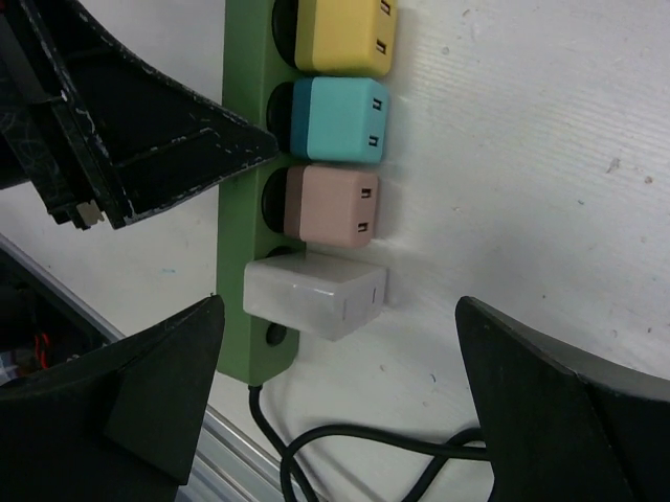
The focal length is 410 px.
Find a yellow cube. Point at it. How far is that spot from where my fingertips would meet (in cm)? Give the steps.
Where the fingertips would meet: pixel (339, 307), depth ~ 14.9 cm
Yellow cube: pixel (345, 37), depth ~ 19.4 cm
Forward = object depth - fingertip depth = 19.4 - 14.9 = 4.5 cm
Right of the fingertips ~ 0.3 cm
Down from the fingertips ~ -12.3 cm
Distance = sqrt(forward**2 + right**2 + down**2) = sqrt(4.5**2 + 0.3**2 + (-12.3)**2) = 13.1 cm
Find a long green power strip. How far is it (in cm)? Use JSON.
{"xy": [254, 68], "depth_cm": 20.1}
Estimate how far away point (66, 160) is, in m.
0.148
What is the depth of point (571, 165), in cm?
19.0
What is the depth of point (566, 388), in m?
0.076
